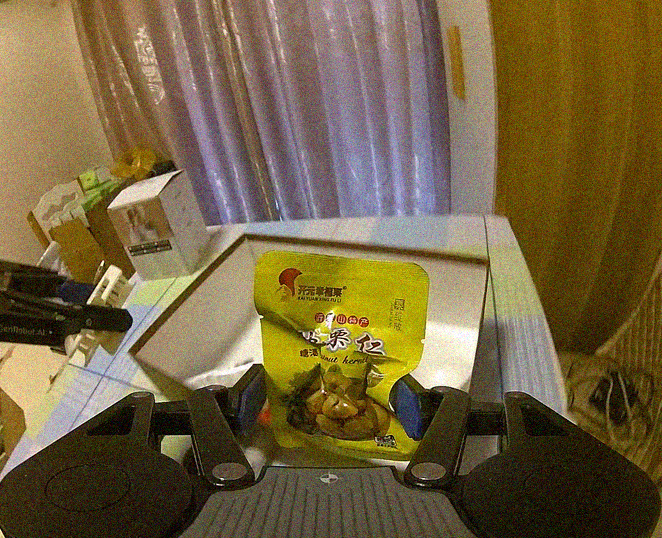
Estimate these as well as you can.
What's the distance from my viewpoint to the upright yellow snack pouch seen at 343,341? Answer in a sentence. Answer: The camera is 13.7 centimeters from the upright yellow snack pouch seen at 343,341.
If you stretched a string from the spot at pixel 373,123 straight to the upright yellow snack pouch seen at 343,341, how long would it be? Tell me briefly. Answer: 142.3 centimeters or so.
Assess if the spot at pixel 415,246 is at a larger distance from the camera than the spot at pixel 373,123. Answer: No
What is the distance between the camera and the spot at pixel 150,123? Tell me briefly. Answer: 153.9 centimeters or so.
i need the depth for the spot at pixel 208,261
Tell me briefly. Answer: Close to 67.3 centimeters.
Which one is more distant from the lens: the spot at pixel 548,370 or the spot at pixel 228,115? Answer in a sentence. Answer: The spot at pixel 228,115 is further.
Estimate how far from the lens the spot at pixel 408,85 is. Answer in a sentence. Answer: I'd estimate 123.0 centimeters.
